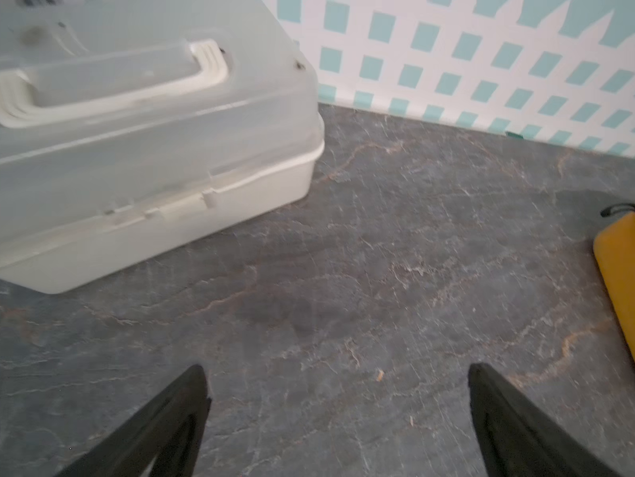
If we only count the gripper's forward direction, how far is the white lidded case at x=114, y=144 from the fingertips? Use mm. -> 97 millimetres
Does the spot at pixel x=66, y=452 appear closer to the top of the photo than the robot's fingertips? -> No
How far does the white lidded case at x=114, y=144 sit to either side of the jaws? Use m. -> Left: 0.128 metres
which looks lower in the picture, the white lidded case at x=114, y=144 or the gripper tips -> The gripper tips
